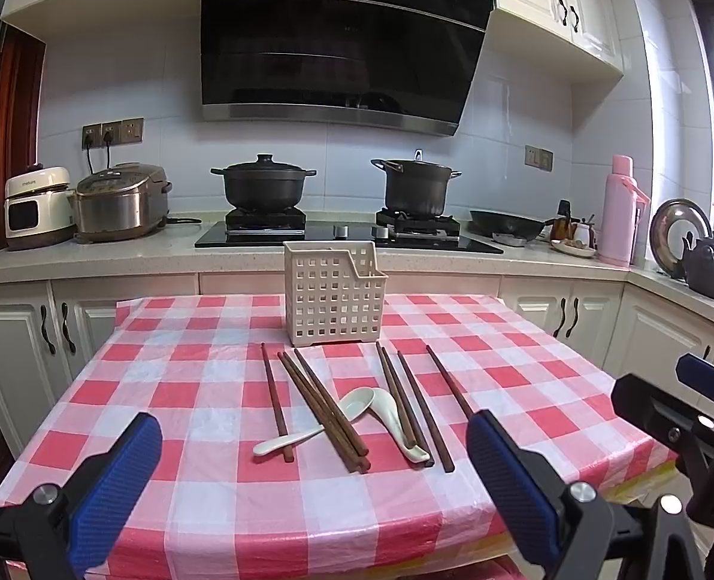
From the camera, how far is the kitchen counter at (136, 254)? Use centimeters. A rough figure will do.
71 centimeters

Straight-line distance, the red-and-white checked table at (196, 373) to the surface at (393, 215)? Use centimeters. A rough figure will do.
78 centimeters

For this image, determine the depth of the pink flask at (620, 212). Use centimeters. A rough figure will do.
104 centimeters

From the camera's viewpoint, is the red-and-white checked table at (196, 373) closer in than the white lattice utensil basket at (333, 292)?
Yes

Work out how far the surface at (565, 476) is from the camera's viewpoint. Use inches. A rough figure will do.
12 inches

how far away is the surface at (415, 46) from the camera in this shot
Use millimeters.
1017 millimeters

